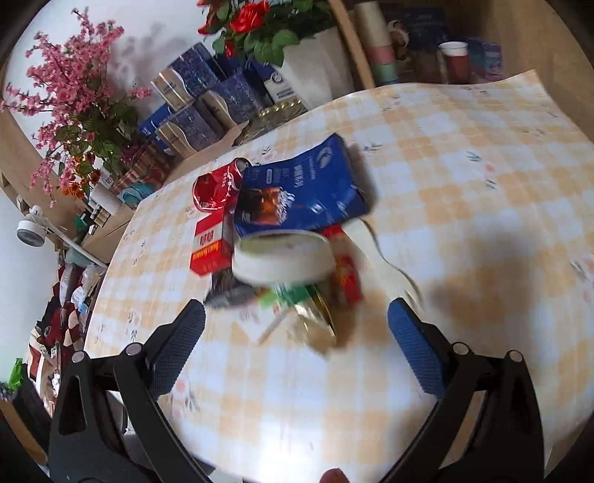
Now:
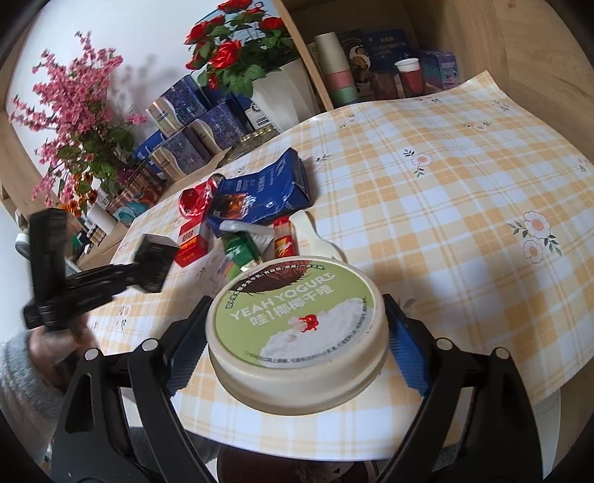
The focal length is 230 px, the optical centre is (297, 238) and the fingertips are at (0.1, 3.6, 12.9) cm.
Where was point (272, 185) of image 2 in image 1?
[315, 180]
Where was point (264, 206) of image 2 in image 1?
[309, 209]
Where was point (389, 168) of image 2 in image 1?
[455, 173]
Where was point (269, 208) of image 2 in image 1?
[317, 215]
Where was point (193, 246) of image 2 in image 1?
[216, 254]
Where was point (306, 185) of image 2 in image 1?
[359, 184]
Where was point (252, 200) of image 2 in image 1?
[289, 198]
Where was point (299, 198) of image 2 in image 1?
[359, 206]
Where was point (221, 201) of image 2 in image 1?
[248, 198]
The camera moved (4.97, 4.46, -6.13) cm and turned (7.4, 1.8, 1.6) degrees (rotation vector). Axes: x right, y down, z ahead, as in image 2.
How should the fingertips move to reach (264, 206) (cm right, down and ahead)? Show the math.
In image 1: (309, 209)
Lens distortion: small
Corrected for the turn = (309, 209) rotated by (-7.4, -1.8, -1.6) degrees = (301, 239)
Parallax in x = 301 - 264 = 37 px
Pixels from centre = 301 - 297 = 4 px
Depth = (focal length · move right - pixels from centre · move ahead) / parallax = (230 · 4.97 - 4 · (-6.13)) / 37 = (1143.1 - (-24.52)) / 37 = 1167.62 / 37 = 31.6 cm
Right of the camera = (x - centre x) · depth / focal length = (264 - 297) · 31.6 / 230 = -4.5 cm
Down from the camera = (y - centre y) · depth / focal length = (206 - 238) · 31.6 / 230 = -4.4 cm
From the fingertips = (right, down, depth) - fingertips = (-4.5, -4.4, 31.6) - (0.1, 3.6, 12.9) = (-4.6, -8.0, 18.7) cm
Between the fingers? no
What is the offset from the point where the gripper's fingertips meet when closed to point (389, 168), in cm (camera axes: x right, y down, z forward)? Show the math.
In image 1: (455, 173)
Lens distortion: too large to triangulate
Estimated depth ≈ 28.7 cm
Right of the camera ≈ 12.8 cm
Down from the camera ≈ -9.6 cm
From the fingertips = (right, down, depth) - fingertips = (12.8, -9.6, 28.7) - (0.1, 3.6, 12.9) = (12.7, -13.2, 15.8) cm
Between the fingers? no
